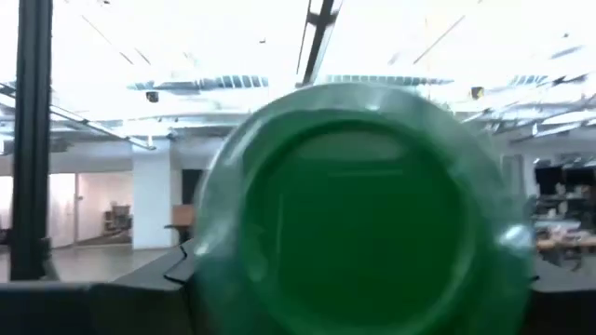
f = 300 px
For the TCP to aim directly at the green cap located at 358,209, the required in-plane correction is 0.2cm to the right and 2.6cm up.
